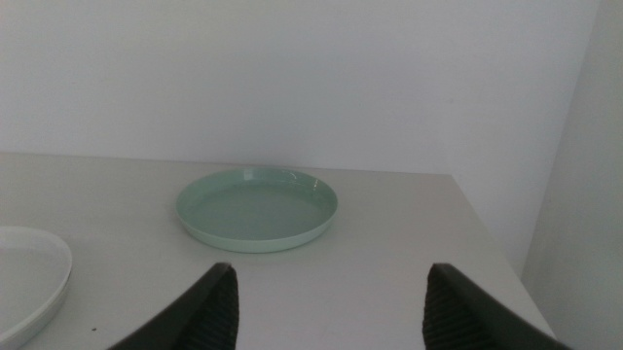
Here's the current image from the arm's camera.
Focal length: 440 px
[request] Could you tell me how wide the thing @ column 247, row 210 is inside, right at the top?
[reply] Roughly 18.0 cm
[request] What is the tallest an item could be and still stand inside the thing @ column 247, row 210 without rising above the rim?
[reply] Roughly 1.9 cm
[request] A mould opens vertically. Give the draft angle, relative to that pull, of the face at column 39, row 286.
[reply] Roughly 84°
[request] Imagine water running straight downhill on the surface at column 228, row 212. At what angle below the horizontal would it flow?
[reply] Roughly 0°
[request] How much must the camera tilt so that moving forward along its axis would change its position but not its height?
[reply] Roughly 23°
